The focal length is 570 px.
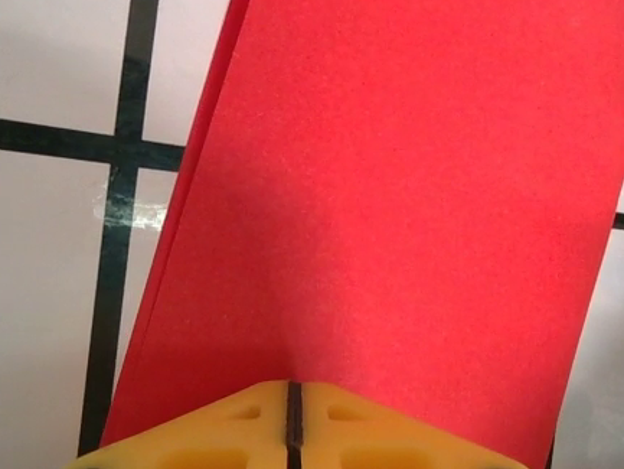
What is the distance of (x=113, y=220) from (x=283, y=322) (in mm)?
31

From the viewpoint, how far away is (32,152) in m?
0.074

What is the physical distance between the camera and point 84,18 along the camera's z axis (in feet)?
0.245

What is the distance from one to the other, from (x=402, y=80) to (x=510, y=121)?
1.08 inches

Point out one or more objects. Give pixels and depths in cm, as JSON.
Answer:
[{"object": "paper", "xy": [435, 139], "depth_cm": 10.4}]

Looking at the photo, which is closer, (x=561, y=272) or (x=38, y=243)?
(x=38, y=243)

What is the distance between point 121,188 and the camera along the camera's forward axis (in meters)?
0.080

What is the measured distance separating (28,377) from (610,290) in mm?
127

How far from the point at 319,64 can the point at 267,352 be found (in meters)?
0.047

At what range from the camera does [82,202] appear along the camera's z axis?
78 mm

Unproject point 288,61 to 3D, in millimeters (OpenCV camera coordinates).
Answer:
(-4, -27, 88)

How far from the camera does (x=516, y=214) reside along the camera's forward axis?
0.380 feet

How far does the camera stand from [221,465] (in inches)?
2.85

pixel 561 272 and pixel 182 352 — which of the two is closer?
pixel 182 352

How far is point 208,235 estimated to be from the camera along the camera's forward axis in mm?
85

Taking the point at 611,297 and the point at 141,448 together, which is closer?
the point at 141,448

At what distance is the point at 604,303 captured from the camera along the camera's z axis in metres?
0.139

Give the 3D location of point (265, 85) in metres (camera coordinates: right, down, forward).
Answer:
(-0.007, -0.023, 0.086)
